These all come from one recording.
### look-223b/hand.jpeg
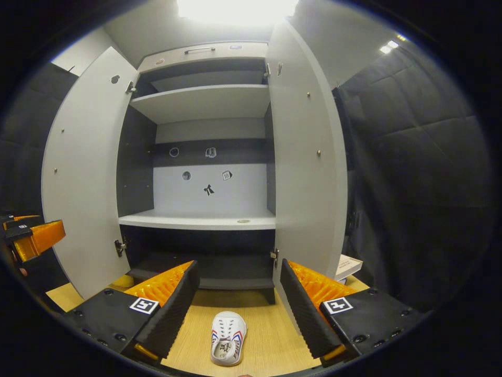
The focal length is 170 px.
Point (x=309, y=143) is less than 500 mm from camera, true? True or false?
true
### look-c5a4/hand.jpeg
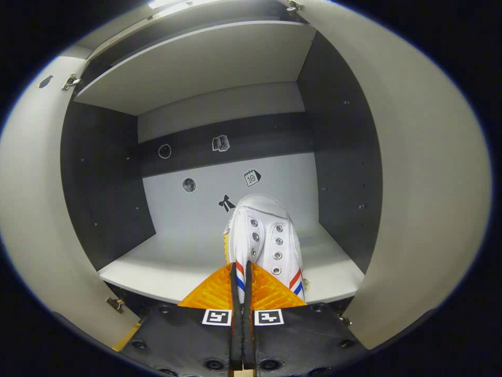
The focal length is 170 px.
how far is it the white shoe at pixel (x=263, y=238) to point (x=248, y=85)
Just about 412 mm.
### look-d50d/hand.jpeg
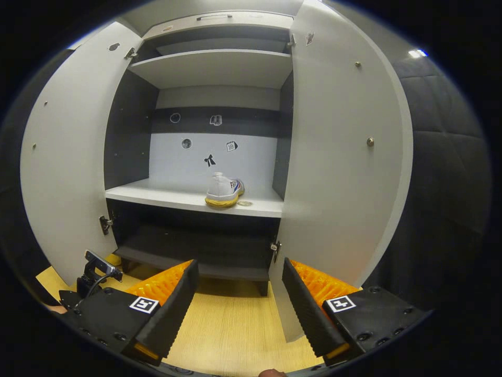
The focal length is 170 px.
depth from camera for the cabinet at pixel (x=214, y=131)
The camera is 552 mm from the cabinet at pixel (x=214, y=131).
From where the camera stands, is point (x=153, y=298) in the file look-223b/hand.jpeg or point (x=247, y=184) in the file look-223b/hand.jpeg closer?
It looks like point (x=153, y=298) in the file look-223b/hand.jpeg is nearer.
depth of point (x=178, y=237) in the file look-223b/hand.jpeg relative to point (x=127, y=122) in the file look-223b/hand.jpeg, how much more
Estimated 200 mm.
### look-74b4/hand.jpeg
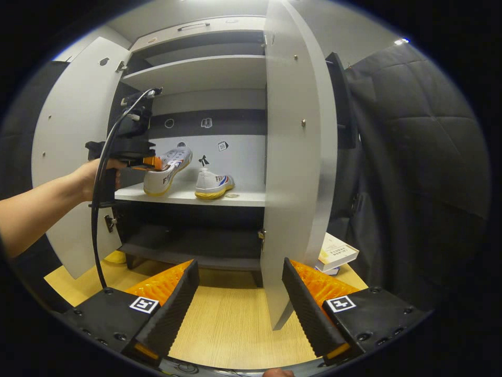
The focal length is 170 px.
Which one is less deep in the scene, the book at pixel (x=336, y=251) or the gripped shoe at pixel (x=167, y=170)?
The gripped shoe sits closer.
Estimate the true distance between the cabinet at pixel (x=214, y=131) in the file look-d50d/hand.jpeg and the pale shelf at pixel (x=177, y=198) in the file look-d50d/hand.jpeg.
roughly 322 mm
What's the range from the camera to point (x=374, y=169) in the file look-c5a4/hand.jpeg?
It's 150 mm away.
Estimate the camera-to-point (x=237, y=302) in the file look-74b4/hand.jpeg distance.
About 354 mm.
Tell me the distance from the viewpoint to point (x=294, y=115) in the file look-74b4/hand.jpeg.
Somewhere near 156 mm.
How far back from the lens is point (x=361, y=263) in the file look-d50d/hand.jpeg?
Approximately 97 mm.
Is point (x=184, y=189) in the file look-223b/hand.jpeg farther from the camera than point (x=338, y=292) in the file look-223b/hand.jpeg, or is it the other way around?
That would be point (x=184, y=189) in the file look-223b/hand.jpeg.
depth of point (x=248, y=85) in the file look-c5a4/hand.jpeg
Close to 355 mm.
